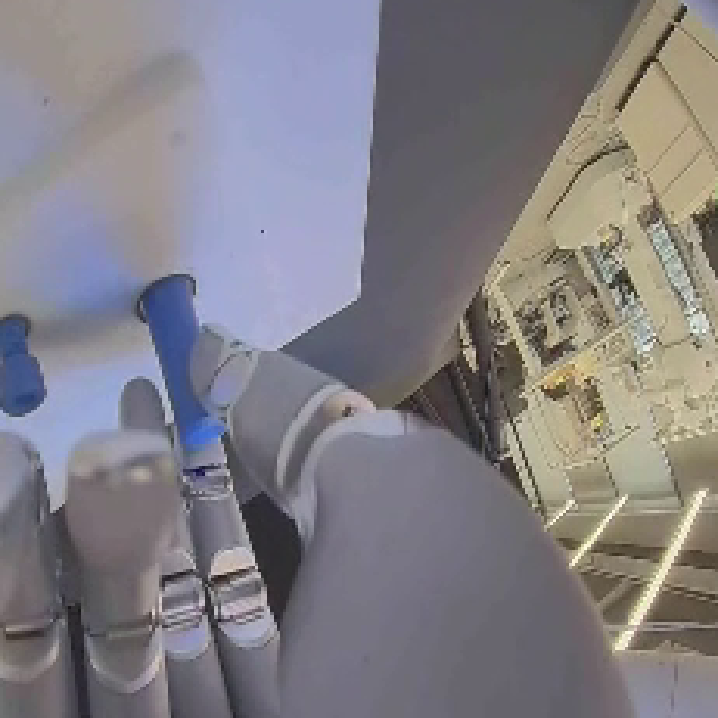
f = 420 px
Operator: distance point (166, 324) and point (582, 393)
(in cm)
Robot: approx 342.9 centimeters
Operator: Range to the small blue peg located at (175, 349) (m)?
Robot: Around 0.119 meters.
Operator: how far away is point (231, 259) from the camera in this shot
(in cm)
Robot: Depth: 14.6 centimeters.
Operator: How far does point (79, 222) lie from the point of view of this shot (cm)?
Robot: Somewhere near 9.0 centimeters.
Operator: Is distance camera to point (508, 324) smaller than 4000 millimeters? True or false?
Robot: true
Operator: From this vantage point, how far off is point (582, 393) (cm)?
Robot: Approximately 303.8 centimeters.
